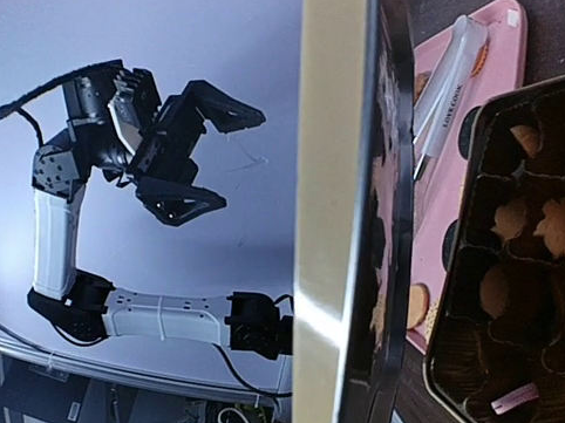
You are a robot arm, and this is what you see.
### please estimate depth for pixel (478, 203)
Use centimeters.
Estimated at 21.6 centimeters.

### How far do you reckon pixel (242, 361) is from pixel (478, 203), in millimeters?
It's about 704 millimeters.

